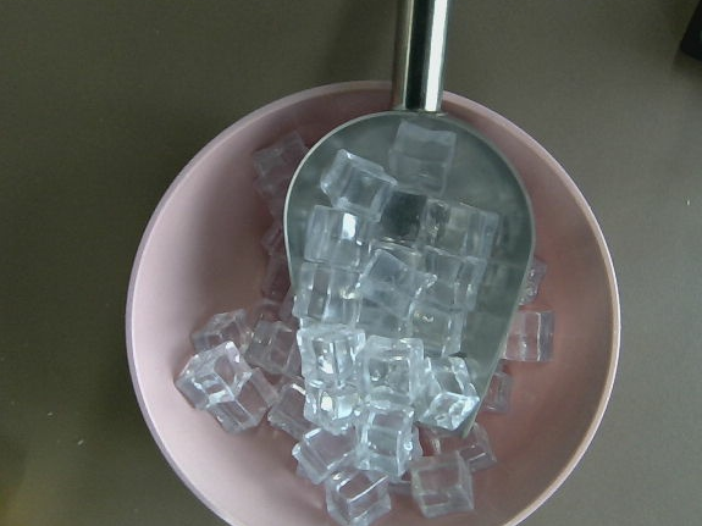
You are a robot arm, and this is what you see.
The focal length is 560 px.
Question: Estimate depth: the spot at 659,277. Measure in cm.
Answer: Roughly 32.3cm

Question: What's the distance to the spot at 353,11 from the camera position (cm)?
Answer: Roughly 31.6cm

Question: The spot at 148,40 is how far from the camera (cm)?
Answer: Roughly 31.9cm

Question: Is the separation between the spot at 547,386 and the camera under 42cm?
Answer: Yes

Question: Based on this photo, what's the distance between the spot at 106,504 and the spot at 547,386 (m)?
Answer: Roughly 0.263m

